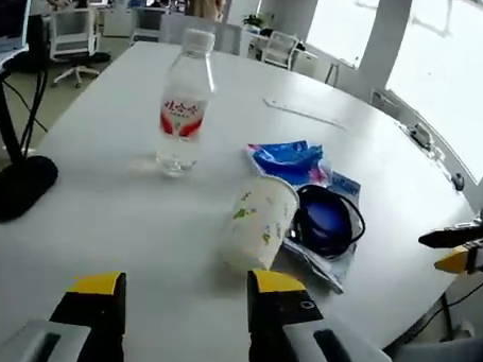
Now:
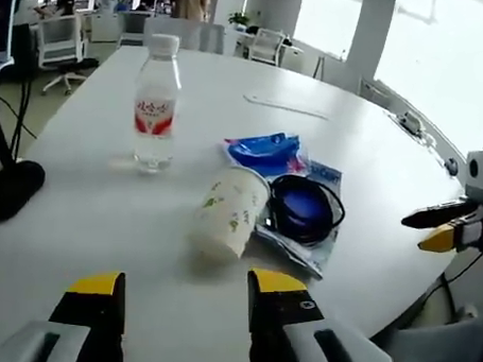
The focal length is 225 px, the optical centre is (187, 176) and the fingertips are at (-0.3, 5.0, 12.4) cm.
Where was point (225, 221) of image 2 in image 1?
[258, 235]
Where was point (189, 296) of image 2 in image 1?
[213, 310]
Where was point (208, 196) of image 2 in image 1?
[238, 207]
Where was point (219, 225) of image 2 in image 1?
[251, 238]
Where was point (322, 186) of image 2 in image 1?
[343, 198]
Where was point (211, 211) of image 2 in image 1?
[243, 223]
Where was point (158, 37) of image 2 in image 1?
[193, 33]
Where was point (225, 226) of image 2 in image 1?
[258, 240]
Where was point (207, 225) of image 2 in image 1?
[239, 238]
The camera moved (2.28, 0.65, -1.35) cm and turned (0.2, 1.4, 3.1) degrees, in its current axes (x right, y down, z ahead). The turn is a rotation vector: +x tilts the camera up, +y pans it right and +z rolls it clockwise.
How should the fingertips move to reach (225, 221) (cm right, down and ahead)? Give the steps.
Match in image 1: (258, 235)
Lens distortion: too large to triangulate
Depth ≈ 18.7 cm
Right of the camera ≈ 3.2 cm
Down from the camera ≈ 3.9 cm
Offset = (right, down, depth) - fingertips = (3.2, 3.9, 18.7) - (-0.3, 5.0, 12.4) = (3.5, -1.1, 6.3) cm
Would the fingertips close on that exact spot? no
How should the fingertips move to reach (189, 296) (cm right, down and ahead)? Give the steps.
Match in image 1: (213, 310)
Lens distortion: too large to triangulate
Depth ≈ 18.3 cm
Right of the camera ≈ 0.2 cm
Down from the camera ≈ 10.9 cm
Offset = (right, down, depth) - fingertips = (0.2, 10.9, 18.3) - (-0.3, 5.0, 12.4) = (0.5, 5.9, 5.9) cm
Would the fingertips close on that exact spot? no
